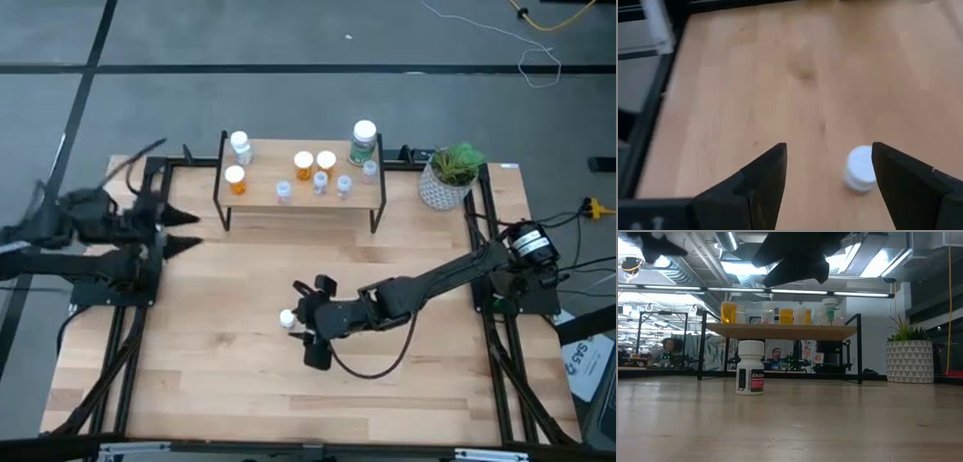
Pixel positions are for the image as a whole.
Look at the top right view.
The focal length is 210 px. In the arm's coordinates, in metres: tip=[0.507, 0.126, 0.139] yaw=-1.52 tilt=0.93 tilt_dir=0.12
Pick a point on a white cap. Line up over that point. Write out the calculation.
White cap: pixel (860, 168)
Where the gripper would land: (836, 203)
Offset right in the picture ≈ 0.021 m
Offset up in the picture ≈ 0.015 m
Picture right, in the arm's axes = (cos(yaw), sin(yaw)) = (cos(-1.52), sin(-1.52)) = (0.051, -0.999)
Picture up, in the arm's axes = (-sin(yaw), cos(yaw)) = (0.999, 0.051)
Move = offset right * picture right + offset up * picture up = 0.021 * (0.051, -0.999) + 0.015 * (0.999, 0.051) = (0.016, -0.020) m
New position = tip + move = (0.507, 0.126) + (0.016, -0.020) = (0.523, 0.106) m
Length of the move = sqrt(0.016^2 + (-0.020)^2) = 0.026 m
Lined up before moving (within 0.02 m)? 0.026 >= 0.02, so no
